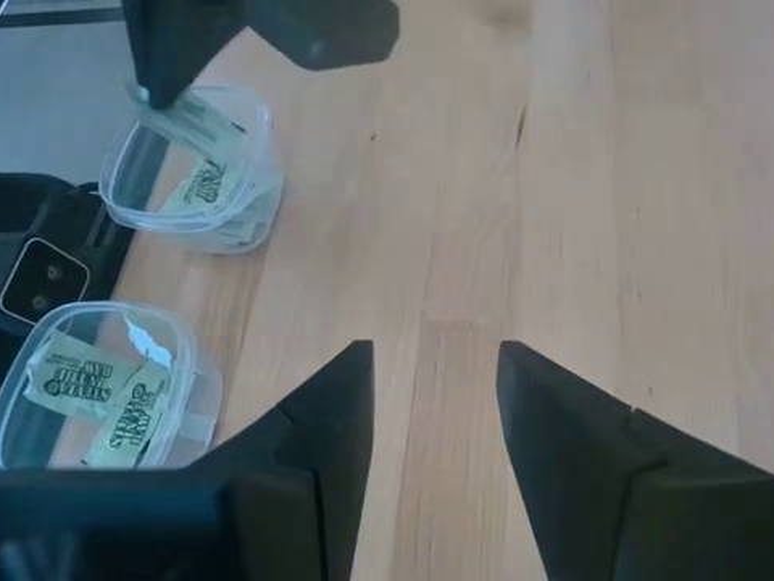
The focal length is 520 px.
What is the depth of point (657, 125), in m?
0.285
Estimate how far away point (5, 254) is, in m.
0.253
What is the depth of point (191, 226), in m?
0.247
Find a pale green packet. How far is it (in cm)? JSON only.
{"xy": [78, 373], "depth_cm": 24.3}
